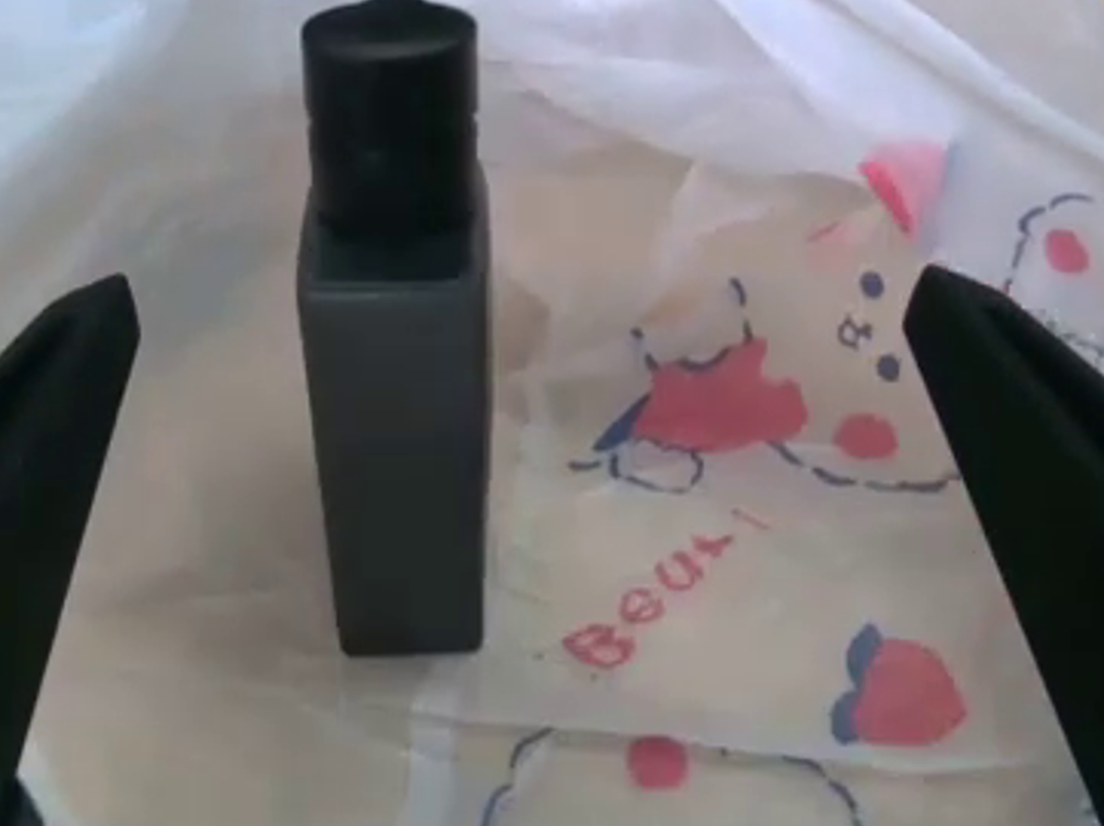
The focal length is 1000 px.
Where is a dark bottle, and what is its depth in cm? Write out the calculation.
Pixel: (392, 377)
Edge pixels: (301, 322), (488, 316)
Span in pixels = sqrt((488 - 301)**2 + (322 - 316)**2) = 187 px
True span ~ 3.1 cm
Distance from the camera = focal length * true span / span in pixels = 1000 * 3.1 / 187 = 16.6 cm
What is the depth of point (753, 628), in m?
0.225
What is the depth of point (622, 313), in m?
0.295
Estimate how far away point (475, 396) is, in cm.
17.8
